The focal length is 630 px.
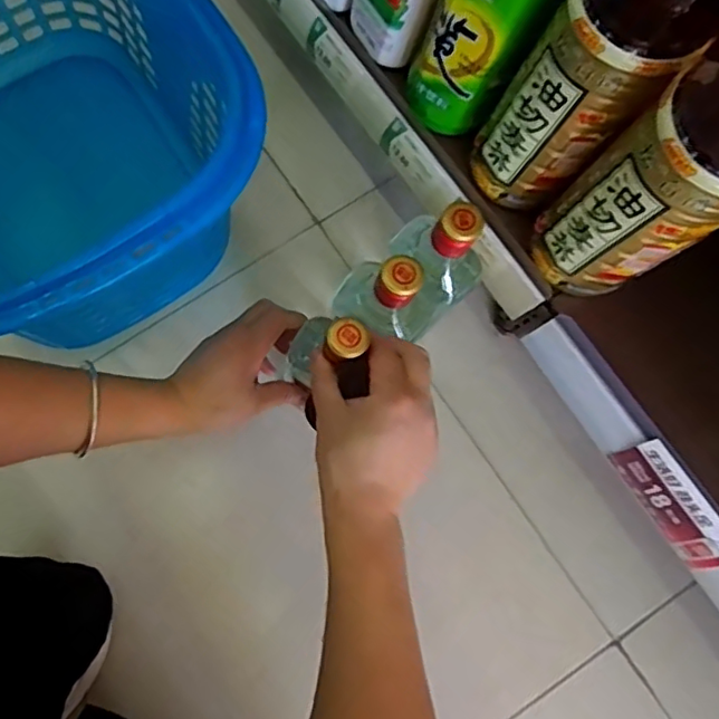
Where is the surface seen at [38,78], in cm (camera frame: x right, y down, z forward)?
(-37.3, -32.7, 67.6)

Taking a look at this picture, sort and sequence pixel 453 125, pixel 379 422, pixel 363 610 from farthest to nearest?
1. pixel 453 125
2. pixel 379 422
3. pixel 363 610

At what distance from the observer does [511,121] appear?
0.465m

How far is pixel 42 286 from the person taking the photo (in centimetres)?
38.8

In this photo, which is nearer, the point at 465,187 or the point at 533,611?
the point at 465,187

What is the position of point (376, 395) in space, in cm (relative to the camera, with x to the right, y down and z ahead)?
(0.9, 2.3, 40.7)

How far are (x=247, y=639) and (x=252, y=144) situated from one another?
18.95 inches

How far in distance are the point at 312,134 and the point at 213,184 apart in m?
0.326

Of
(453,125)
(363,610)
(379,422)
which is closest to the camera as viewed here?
(363,610)

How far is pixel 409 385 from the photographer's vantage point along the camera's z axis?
416 millimetres

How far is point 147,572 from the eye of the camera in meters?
0.646

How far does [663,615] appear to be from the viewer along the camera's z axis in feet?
2.153

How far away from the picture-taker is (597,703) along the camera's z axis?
626mm

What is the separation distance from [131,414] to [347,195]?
1.277ft

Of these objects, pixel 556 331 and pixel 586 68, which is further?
pixel 556 331

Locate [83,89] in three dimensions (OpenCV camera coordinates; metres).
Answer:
(-0.326, -0.318, 0.694)

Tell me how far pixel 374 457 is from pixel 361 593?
0.263 feet

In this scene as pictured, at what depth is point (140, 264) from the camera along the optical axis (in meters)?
0.406

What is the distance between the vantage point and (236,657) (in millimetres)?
623

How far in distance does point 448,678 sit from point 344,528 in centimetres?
32.0

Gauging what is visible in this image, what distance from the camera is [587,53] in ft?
1.238

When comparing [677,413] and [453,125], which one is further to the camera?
[677,413]

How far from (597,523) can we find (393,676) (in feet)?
1.301
